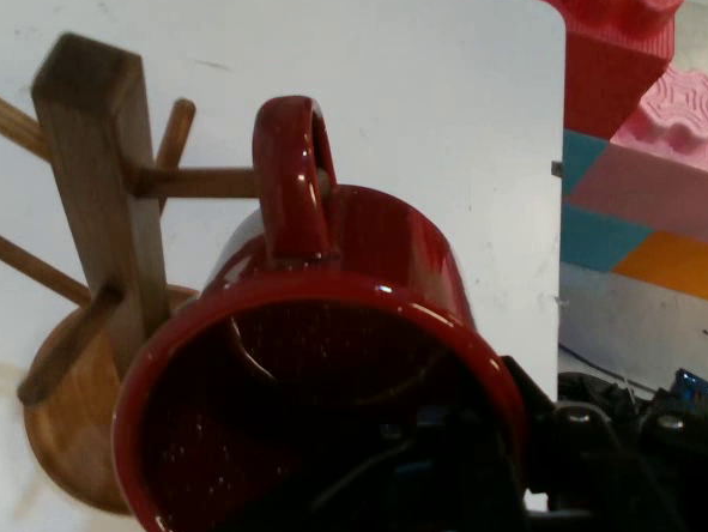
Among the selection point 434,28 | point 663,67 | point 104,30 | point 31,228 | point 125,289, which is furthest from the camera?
point 663,67

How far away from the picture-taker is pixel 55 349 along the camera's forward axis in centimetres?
25.3

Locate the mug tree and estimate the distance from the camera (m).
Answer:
(97, 199), 0.228 m

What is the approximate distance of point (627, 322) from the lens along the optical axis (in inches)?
48.48

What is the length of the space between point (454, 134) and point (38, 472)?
15.86 inches

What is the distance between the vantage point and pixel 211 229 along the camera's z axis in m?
0.54

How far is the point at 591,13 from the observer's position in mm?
823

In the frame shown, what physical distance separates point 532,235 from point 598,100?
408 millimetres

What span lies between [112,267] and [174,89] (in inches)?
14.15

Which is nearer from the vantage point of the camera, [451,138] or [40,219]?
[40,219]

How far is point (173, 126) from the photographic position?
29.0 cm

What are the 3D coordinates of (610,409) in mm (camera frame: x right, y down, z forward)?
(333, 186, 943)

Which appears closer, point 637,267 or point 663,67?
point 663,67

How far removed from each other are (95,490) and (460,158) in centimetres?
37.2

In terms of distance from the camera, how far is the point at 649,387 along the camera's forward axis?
119.0 cm

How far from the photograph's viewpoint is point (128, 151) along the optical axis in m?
0.21

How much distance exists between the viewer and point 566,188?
1.08 meters

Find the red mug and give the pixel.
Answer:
(337,380)

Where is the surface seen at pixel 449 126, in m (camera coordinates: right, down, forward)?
(0.082, -0.120, 0.620)
